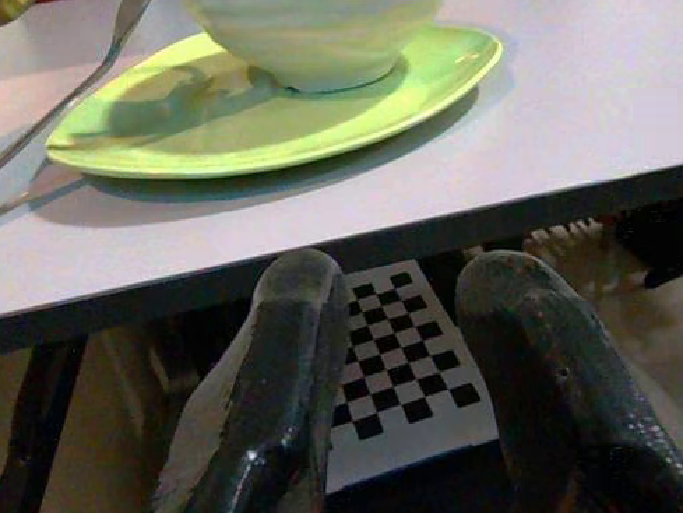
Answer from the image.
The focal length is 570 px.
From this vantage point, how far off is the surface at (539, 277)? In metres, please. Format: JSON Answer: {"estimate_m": 0.083}
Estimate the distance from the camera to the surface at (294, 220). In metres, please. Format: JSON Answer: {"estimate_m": 0.204}
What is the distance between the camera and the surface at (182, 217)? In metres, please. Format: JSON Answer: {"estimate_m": 0.216}
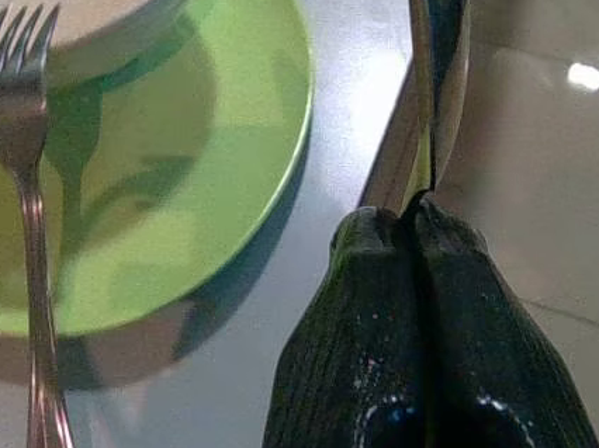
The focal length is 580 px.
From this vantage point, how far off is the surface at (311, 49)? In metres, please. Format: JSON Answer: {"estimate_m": 0.260}
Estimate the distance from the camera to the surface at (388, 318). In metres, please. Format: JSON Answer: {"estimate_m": 0.067}
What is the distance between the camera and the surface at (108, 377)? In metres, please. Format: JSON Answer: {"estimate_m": 0.219}
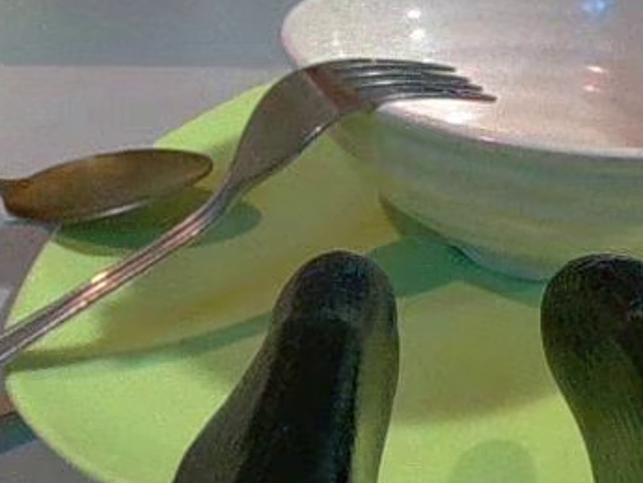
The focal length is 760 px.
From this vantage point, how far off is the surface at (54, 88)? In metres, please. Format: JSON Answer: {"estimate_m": 0.354}
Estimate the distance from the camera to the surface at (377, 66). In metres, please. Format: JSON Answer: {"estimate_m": 0.187}
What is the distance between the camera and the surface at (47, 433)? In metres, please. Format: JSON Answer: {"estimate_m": 0.160}
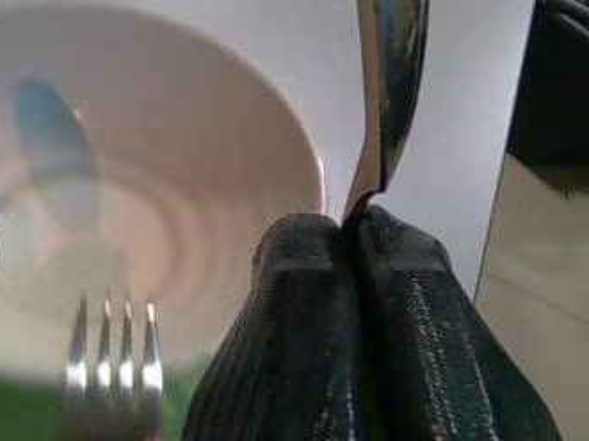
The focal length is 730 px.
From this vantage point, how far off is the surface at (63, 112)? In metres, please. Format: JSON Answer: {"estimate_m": 0.271}
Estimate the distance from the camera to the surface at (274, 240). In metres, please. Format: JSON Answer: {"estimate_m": 0.090}
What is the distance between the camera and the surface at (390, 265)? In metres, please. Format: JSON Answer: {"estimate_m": 0.079}
